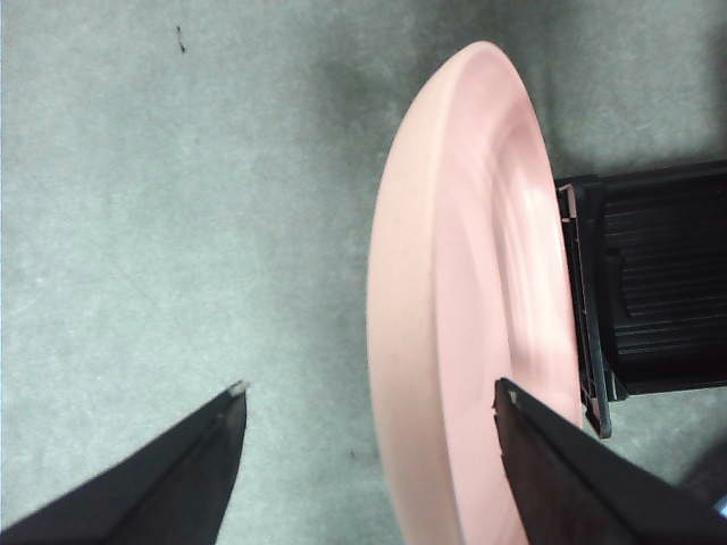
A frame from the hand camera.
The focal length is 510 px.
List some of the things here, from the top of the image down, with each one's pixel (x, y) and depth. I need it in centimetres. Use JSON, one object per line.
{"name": "pink plate", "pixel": [493, 55], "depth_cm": 18.0}
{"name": "black dish rack", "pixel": [646, 252], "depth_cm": 27.0}

